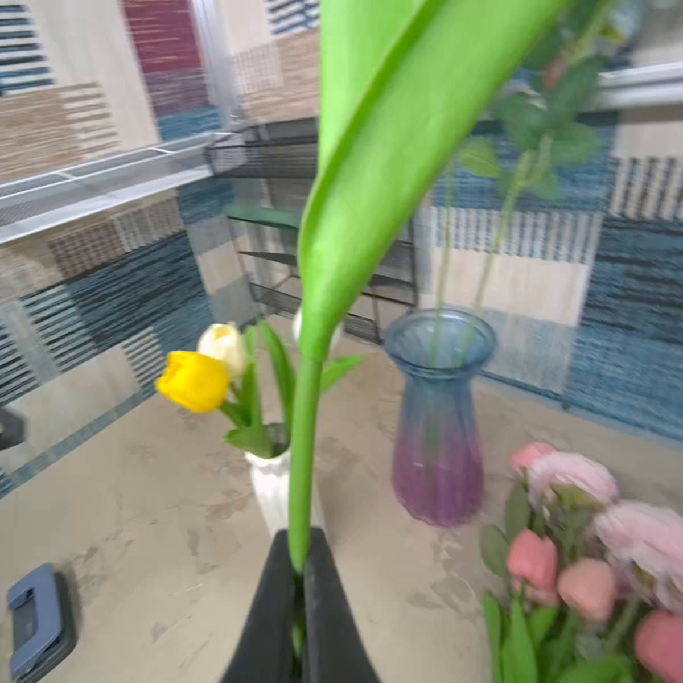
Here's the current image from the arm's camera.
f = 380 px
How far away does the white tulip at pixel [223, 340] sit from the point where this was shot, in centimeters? 26.5 centimeters
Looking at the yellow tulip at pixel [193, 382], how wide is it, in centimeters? 4.0 centimeters
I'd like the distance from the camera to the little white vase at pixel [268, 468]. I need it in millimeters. 339 millimeters
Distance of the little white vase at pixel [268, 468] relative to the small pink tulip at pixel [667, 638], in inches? 12.7 inches
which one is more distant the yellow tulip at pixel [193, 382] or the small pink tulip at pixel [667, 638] the small pink tulip
